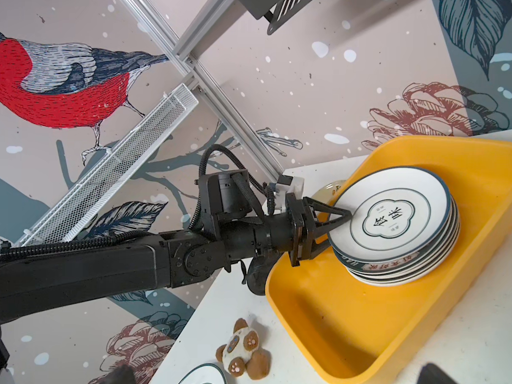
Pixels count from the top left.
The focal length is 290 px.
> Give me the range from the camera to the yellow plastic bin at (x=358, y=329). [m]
The distance from the camera to the yellow plastic bin at (x=358, y=329) is 0.399 m.
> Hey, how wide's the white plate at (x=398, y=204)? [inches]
Measured across, the white plate at (x=398, y=204) comes to 7.0 in.
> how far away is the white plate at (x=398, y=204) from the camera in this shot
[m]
In this image, the depth of the white plate at (x=398, y=204) is roughly 0.444 m.
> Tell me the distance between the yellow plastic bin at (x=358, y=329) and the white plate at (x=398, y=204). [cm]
The estimated distance from the white plate at (x=398, y=204) to the yellow plastic bin at (x=358, y=329) is 18.7 cm.
